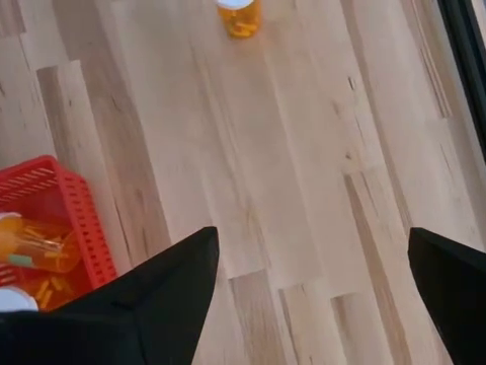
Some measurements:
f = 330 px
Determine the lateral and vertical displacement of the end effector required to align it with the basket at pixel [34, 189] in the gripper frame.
24.9 centimeters left, then 5.8 centimeters down
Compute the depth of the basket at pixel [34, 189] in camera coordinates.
30.8 centimeters
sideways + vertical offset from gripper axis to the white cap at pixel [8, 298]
22.4 centimeters left, then 11.5 centimeters down
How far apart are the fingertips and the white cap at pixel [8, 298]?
27.3 centimeters
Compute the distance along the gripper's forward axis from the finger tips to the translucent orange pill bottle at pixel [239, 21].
23.5 centimeters
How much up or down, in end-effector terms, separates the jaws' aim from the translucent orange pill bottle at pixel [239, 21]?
8.8 centimeters up
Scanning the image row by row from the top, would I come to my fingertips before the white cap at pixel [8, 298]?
yes
